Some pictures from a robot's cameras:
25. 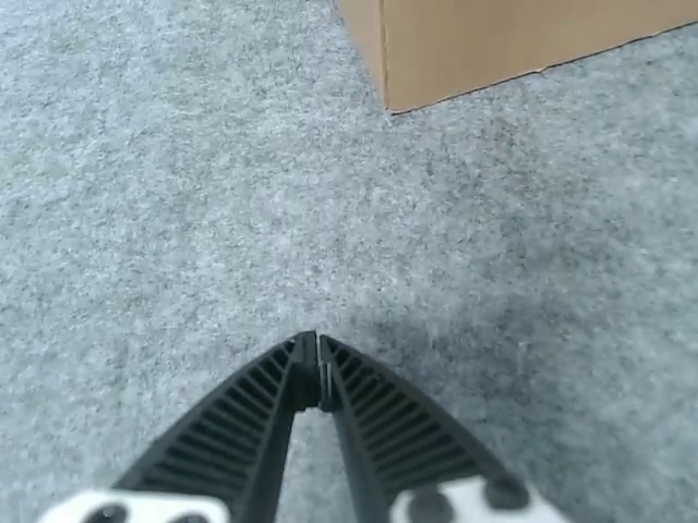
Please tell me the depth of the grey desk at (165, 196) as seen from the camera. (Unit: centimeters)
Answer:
20.2 cm
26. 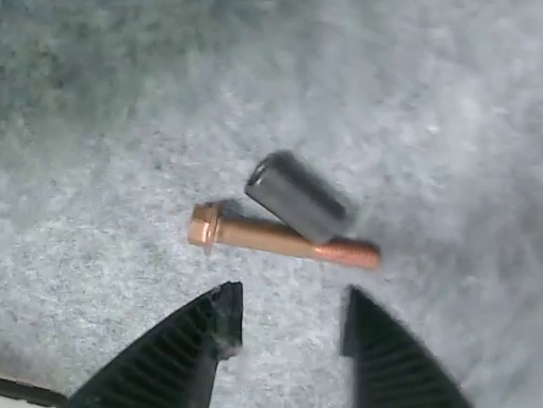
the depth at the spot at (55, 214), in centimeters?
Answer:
19.4 cm
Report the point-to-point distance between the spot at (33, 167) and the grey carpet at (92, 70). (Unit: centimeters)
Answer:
4.6 cm
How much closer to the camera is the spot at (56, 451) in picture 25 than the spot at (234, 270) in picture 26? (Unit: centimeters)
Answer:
3.5 cm
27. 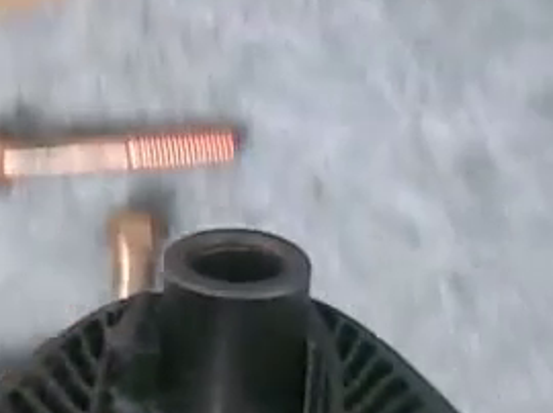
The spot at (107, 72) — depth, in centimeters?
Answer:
26.0 cm
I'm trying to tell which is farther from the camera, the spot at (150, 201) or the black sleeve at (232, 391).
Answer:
the spot at (150, 201)
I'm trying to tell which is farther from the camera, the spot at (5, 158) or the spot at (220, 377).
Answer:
the spot at (5, 158)
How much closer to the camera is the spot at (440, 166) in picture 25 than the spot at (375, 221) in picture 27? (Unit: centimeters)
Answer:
6.2 cm
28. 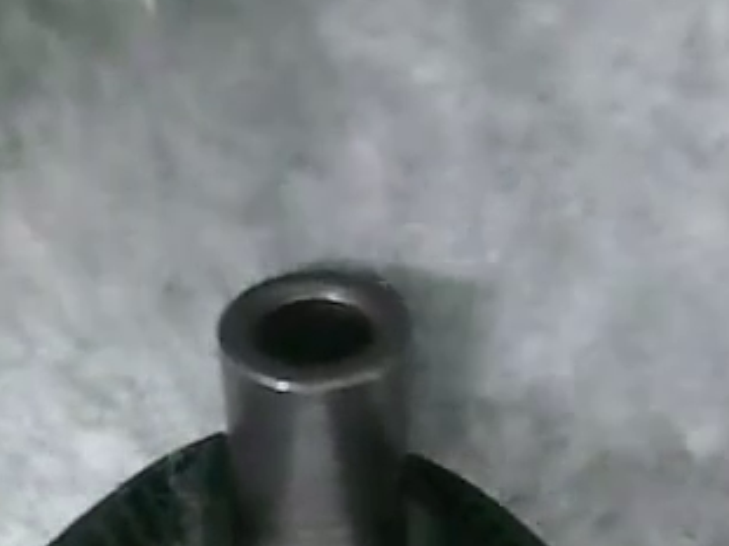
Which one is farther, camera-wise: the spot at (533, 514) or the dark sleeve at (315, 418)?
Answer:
the spot at (533, 514)
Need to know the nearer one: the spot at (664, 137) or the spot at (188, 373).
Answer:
the spot at (664, 137)
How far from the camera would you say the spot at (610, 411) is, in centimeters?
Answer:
11.5 cm
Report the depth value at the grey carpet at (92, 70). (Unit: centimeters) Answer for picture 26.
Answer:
16.8 cm
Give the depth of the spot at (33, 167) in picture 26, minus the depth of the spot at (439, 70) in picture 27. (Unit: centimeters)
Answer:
-6.4 cm
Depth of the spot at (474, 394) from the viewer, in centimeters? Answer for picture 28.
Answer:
11.6 cm
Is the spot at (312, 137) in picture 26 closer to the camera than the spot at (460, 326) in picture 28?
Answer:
no
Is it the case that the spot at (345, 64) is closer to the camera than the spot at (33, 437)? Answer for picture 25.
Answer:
no
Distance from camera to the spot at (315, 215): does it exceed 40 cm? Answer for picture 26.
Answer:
no
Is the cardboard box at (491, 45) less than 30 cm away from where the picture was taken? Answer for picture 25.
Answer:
yes
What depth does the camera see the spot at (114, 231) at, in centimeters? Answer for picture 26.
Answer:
19.6 cm
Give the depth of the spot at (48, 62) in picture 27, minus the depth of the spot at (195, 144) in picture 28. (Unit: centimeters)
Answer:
15.7 cm
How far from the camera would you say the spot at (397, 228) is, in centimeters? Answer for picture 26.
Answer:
18.6 cm
